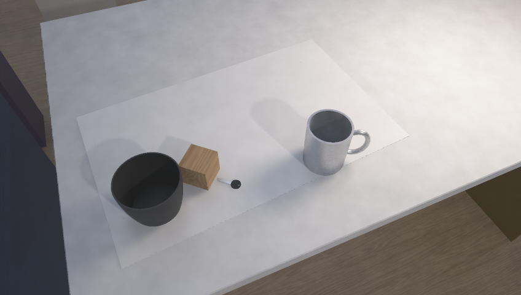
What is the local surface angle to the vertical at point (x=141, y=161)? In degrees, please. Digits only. 4
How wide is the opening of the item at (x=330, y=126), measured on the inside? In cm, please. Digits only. 7.7
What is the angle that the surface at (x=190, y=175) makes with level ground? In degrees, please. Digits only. 90
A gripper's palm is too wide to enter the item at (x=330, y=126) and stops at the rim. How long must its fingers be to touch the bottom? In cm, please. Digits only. 9.5
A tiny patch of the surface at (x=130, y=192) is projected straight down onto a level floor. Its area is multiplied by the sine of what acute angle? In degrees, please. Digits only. 13
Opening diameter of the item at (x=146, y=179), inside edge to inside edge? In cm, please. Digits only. 11.1
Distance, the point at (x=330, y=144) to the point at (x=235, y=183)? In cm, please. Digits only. 19.8
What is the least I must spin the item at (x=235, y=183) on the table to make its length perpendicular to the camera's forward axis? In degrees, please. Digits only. 29
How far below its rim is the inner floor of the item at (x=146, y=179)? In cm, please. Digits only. 8.0
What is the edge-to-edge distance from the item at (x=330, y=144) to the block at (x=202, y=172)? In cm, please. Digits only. 16.7
